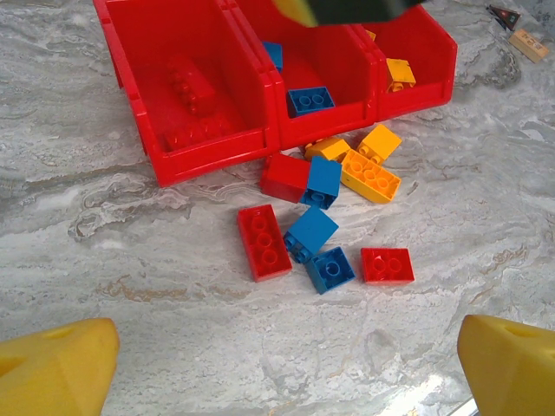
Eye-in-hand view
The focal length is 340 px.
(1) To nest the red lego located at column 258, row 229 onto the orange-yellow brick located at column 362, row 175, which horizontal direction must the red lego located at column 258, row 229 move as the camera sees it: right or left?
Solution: right
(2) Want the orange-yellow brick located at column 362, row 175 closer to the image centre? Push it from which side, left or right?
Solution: right
